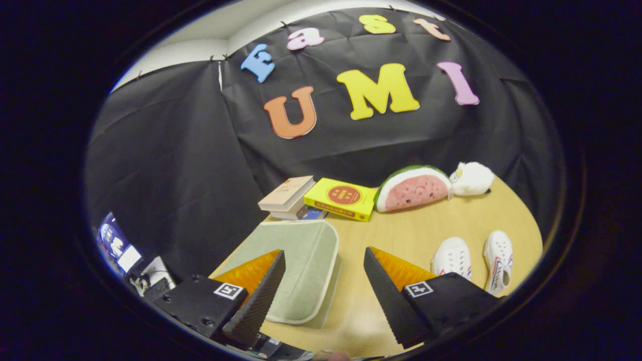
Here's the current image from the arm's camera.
Input: Now find how far the spot at pixel (216, 218) is from the spot at pixel (282, 113). In millimeters, please.
Output: 821
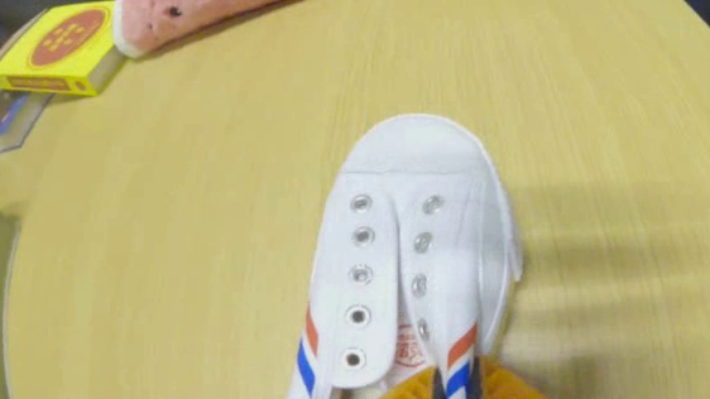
Input: Now find how far the spot at pixel (380, 142) is from the table @ (675, 268). In millimeters, please.
Output: 150
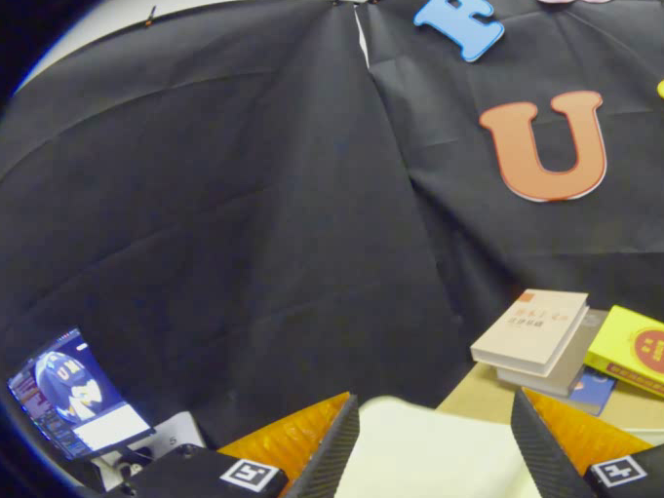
Input: Now find how far the yellow book @ (651, 357) is from the spot at pixel (594, 261). In millimeters, please.
Output: 349
